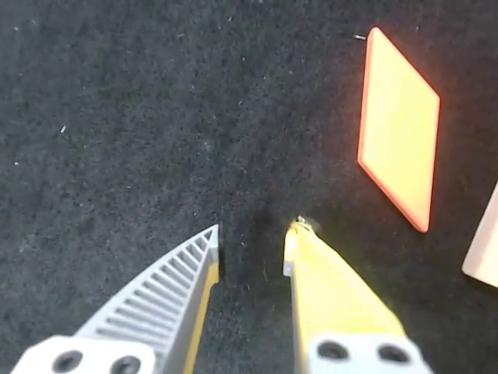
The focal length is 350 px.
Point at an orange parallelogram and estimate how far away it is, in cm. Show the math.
Location: (400, 108)
Endpoints: (361, 126), (437, 132)
Size in pixels = √((437 - 361)² + (132 - 126)²) = 76 px
Physical size ≈ 2.6 cm
Distance = focal length · physical size / size in pixels = 350 · 2.6 / 76 = 12.0 cm
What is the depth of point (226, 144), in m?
0.136
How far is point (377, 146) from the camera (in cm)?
12.5
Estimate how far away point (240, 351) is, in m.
0.138
